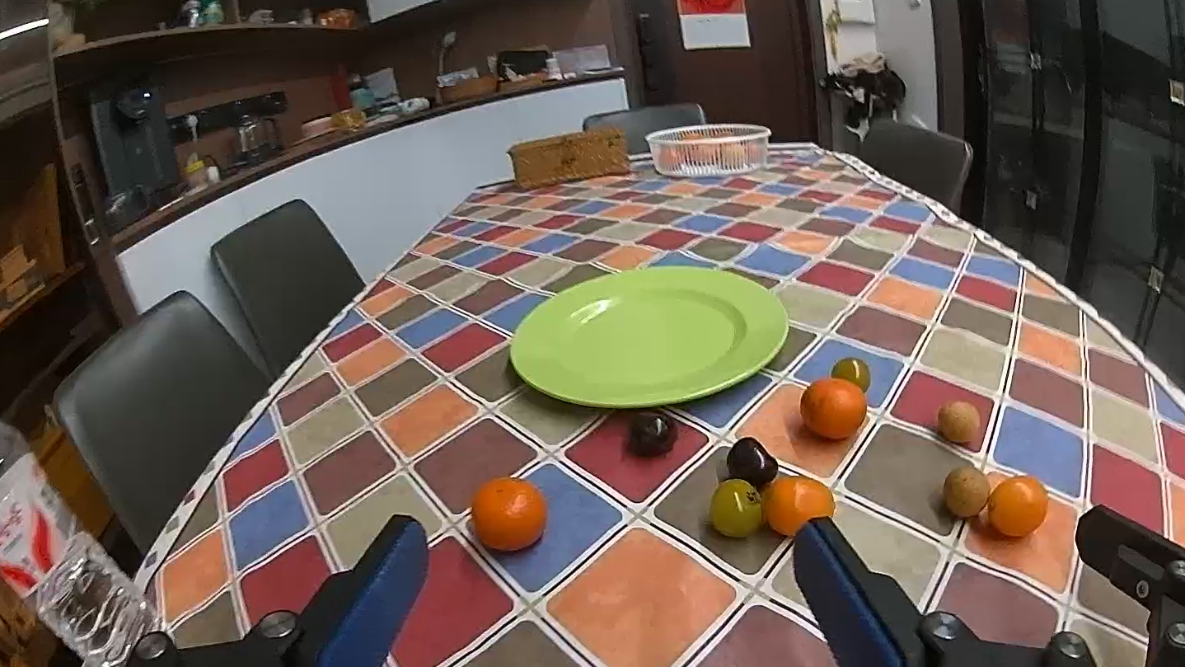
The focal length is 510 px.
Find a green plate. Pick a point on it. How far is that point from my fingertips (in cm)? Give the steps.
Where the fingertips would meet: pixel (609, 516), depth ≈ 13.1 cm
Green plate: pixel (658, 335), depth ≈ 41.4 cm
Forward = object depth - fingertip depth = 41.4 - 13.1 = 28.3 cm
Right of the fingertips ≈ 4.0 cm
Down from the fingertips ≈ -7.5 cm
Distance = √(forward² + right² + down²) = √(28.3² + 4.0² + (-7.5)²) = 29.5 cm
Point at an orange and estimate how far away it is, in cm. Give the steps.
Position in the image: (508, 509)
Edges: (471, 514), (545, 514)
Size in pixels = 545 - 471 = 74 px
Actual size ≈ 3.8 cm
Distance = focal length × actual size / size in pixels = 510 × 3.8 / 74 = 26.2 cm
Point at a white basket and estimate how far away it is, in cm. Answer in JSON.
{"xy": [695, 148], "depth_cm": 89.0}
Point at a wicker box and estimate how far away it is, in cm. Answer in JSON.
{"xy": [595, 152], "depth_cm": 100.8}
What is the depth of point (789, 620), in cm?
19.7
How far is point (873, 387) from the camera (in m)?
0.319
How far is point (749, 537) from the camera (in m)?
0.240
